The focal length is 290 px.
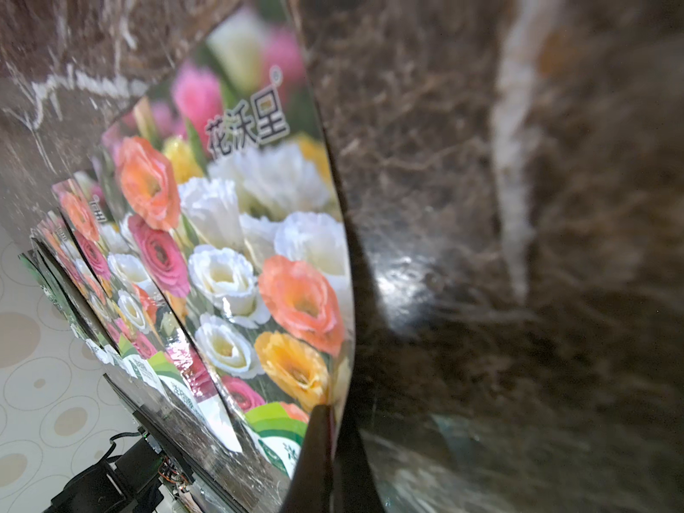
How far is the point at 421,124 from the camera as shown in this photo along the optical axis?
4.5 cm

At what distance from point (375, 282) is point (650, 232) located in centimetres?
4.2

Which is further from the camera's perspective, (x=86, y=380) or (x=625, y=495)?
(x=86, y=380)

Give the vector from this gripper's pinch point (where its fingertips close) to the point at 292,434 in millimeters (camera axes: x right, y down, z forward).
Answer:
(-19, 24, 32)

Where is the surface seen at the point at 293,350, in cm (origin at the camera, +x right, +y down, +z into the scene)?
(-1.6, 2.9, 9.5)

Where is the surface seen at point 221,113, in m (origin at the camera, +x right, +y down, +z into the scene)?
(-0.028, -0.031, 0.066)

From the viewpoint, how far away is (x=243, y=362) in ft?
0.400

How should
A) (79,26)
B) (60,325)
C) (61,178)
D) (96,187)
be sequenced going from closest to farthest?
(79,26) < (96,187) < (61,178) < (60,325)

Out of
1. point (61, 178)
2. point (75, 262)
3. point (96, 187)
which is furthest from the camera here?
point (75, 262)

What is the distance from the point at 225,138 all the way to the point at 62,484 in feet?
3.191

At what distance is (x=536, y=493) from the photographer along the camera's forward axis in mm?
66

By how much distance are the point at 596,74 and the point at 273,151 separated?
5.2 centimetres

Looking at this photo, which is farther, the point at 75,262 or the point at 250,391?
the point at 75,262

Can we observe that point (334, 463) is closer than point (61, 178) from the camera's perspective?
Yes

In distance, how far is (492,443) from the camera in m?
0.066

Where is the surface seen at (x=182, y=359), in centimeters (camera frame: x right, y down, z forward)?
(-10.2, 6.1, 18.0)

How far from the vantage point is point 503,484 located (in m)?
0.071

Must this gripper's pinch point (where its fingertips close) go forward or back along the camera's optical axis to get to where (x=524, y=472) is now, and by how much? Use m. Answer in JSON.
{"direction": "back", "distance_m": 0.030}

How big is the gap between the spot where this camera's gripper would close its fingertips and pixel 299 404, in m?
0.021

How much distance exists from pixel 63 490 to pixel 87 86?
1.938ft

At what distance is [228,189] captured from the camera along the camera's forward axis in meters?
0.076

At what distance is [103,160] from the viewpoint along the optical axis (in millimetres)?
114

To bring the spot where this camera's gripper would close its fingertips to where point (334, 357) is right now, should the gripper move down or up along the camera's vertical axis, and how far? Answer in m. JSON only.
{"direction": "up", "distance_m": 0.023}

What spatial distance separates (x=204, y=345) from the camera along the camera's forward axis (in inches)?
5.56

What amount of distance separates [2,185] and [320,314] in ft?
1.397

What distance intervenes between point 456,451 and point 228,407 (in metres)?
0.147

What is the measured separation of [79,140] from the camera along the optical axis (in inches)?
4.74
